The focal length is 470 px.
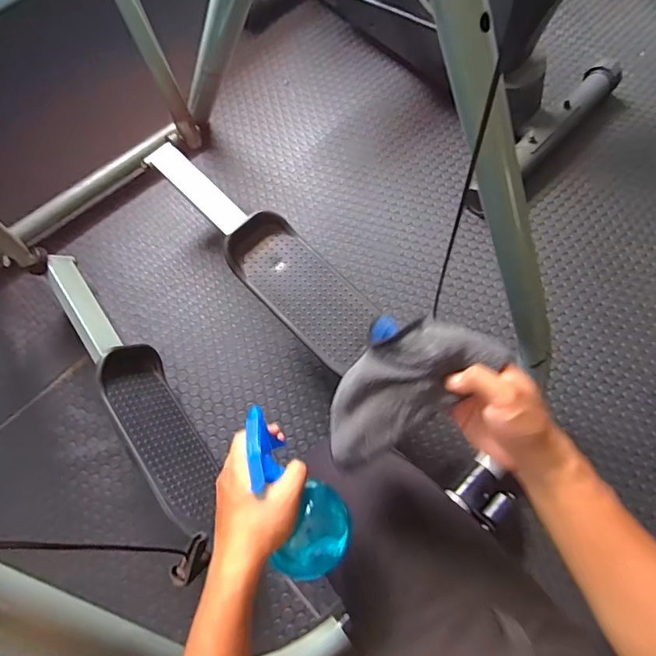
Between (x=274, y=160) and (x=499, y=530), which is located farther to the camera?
(x=274, y=160)

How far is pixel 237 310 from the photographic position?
894 mm

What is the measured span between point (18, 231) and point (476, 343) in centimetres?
86.1

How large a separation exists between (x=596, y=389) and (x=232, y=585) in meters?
0.728

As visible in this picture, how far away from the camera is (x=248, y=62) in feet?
3.573

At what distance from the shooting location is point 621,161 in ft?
3.257

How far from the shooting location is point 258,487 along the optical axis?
0.427 metres

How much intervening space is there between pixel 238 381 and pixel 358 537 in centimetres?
39.0

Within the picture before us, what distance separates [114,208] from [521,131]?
2.889 ft

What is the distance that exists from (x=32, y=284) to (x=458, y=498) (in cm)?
88.5

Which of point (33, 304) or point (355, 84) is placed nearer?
point (33, 304)

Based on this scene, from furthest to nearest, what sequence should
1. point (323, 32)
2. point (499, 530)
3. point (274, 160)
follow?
point (323, 32)
point (274, 160)
point (499, 530)

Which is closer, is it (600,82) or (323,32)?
(600,82)

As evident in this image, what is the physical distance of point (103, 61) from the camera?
139.4cm

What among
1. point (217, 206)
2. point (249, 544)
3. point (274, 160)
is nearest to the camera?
point (249, 544)

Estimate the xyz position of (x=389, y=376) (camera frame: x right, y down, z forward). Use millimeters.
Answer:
(55, 44, 419)

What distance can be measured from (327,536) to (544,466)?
0.222 m

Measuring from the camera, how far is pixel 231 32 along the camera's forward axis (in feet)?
2.145

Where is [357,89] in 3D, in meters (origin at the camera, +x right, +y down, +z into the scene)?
(0.069, -0.546, 1.065)

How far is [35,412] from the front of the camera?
827mm

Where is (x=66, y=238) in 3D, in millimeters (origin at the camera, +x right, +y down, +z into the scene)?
(-519, -179, 925)

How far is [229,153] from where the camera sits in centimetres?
102.0

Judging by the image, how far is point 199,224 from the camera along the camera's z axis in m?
0.956
